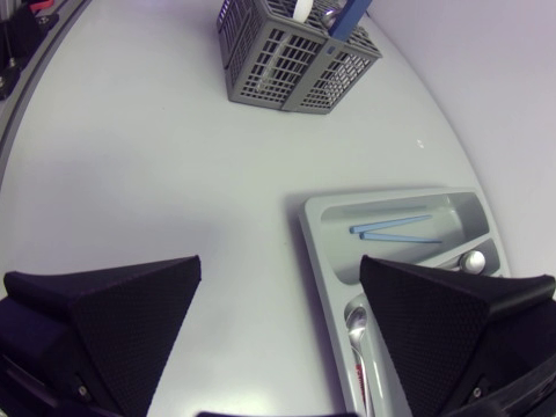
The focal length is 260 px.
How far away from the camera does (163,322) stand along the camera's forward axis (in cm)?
7.3

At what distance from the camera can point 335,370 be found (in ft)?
0.663

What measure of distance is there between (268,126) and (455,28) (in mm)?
733

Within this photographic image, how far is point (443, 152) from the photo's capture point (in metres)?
0.489

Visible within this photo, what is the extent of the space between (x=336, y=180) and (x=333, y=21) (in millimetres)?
176

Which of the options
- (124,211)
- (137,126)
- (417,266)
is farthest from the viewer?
(137,126)

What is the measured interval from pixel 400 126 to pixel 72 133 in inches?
19.59

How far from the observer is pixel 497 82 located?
44.9 centimetres

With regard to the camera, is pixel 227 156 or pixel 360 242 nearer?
pixel 227 156

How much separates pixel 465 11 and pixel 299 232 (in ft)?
2.719

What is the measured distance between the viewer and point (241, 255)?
214mm

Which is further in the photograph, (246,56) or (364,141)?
(364,141)

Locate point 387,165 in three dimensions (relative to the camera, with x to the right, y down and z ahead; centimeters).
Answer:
(16.0, -6.3, 35.9)

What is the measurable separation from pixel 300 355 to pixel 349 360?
1.64 inches

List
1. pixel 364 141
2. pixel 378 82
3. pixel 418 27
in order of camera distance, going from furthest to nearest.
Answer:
pixel 418 27
pixel 378 82
pixel 364 141

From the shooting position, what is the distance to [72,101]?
0.636 feet

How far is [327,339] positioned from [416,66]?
2.773ft

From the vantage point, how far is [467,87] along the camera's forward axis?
21.18 inches

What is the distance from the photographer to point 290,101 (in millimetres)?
285

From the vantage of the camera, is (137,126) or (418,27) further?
(418,27)

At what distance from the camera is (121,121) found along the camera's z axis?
0.213 meters

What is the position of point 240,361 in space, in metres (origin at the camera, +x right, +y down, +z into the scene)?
(-0.029, 0.118, 0.177)

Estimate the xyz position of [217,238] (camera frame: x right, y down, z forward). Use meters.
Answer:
(-0.050, 0.024, 0.212)
